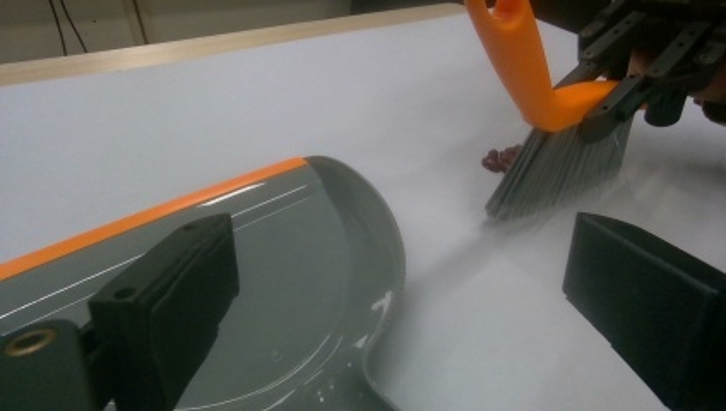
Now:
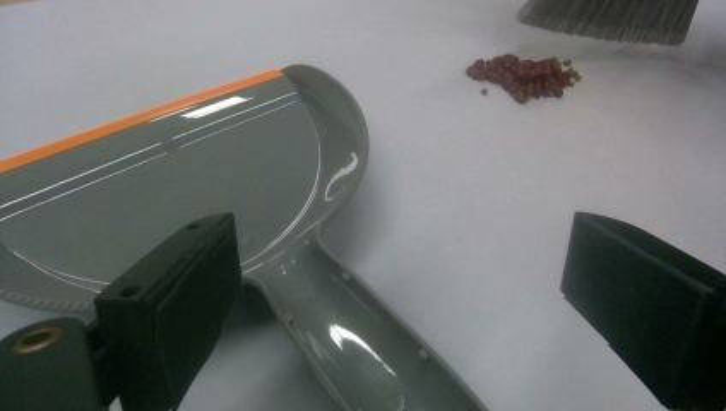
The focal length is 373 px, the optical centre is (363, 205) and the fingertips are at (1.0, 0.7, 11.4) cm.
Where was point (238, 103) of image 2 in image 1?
[260, 192]
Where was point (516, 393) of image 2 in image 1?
out of view
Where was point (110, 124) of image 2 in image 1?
[127, 217]
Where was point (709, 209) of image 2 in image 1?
out of view
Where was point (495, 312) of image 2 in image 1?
out of view
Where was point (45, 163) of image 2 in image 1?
[55, 265]
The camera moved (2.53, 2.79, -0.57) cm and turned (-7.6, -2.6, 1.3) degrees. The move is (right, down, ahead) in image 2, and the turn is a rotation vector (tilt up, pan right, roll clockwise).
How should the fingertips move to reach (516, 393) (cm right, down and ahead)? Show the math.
Same point in image 1: out of view, so can't triangulate
Depth ≈ 13.7 cm
Right of the camera = (x − centre x) × depth / focal length = (516 − 363) × 13.7 / 373 = 5.6 cm
Down from the camera = (y − centre y) × depth / focal length = (393 − 205) × 13.7 / 373 = 6.9 cm
From the fingertips = (right, down, depth) − fingertips = (5.6, 6.9, 13.7) − (1.0, 0.7, 11.4) = (4.6, 6.2, 2.3) cm
Between the fingers? no
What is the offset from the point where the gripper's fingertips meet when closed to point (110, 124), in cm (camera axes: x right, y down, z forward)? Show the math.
Same point in image 1: (127, 217)
Lens distortion: small
With the camera's turn undone = (127, 217) rotated by (7.6, 2.6, -1.3) degrees = (149, 173)
Disparity in y = 173 − 124 = 49 px
Pixels from centre = 173 − 205 = -32 px
Depth = (focal length × move down − pixels from centre × move ahead) / disparity = (373 × 2.79 − (-32) × (-0.57)) / 49 = (1040.67 − 18.24) / 49 = 1022.43 / 49 = 20.9 cm
Right of the camera ≈ -14.4 cm
Down from the camera ≈ -4.6 cm
From the fingertips = (right, down, depth) − fingertips = (-14.4, -4.6, 20.9) − (1.0, 0.7, 11.4) = (-15.4, -5.3, 9.5) cm
Between the fingers? no
